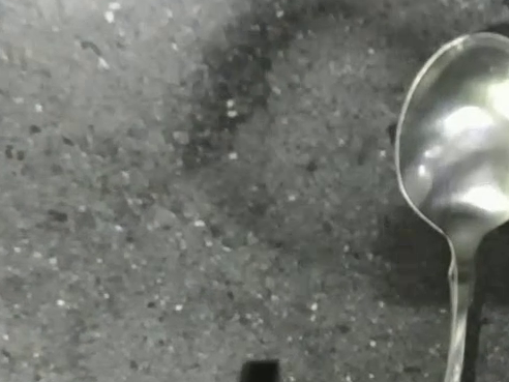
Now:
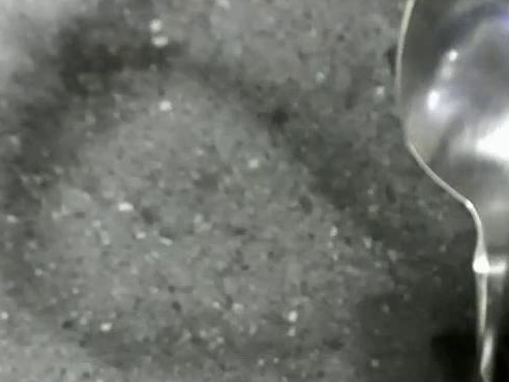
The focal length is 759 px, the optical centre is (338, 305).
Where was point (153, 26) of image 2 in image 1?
[228, 103]
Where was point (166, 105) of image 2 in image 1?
[233, 155]
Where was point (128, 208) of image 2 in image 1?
[201, 224]
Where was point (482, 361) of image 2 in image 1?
[452, 346]
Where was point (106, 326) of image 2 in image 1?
[178, 307]
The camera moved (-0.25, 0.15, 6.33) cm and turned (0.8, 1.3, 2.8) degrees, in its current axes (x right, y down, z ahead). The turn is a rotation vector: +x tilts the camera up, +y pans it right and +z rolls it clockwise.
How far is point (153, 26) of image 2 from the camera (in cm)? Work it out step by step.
Same point in image 1: (228, 103)
Lens distortion: small
Without the rotation = (228, 103) rotated by (-0.8, -1.3, -2.8) degrees = (201, 120)
Parallax in y = 120 - 26 = 94 px
Pixels from centre = 120 - 305 = -185 px
Depth = (focal length * move down - pixels from centre * move ahead) / parallax = (759 * 0.15 - (-185) * 6.33) / 94 = (113.85 - (-1171.05)) / 94 = 1284.9 / 94 = 13.7 cm
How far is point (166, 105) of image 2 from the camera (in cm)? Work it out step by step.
Same point in image 1: (233, 155)
Lens distortion: small
Without the rotation = (233, 155) rotated by (-0.8, -1.3, -2.8) degrees = (209, 171)
Parallax in y = 171 - 105 = 66 px
Pixels from centre = 171 - 305 = -134 px
Depth = (focal length * move down - pixels from centre * move ahead) / parallax = (759 * 0.15 - (-134) * 6.33) / 66 = (113.85 - (-848.22)) / 66 = 962.07 / 66 = 14.6 cm
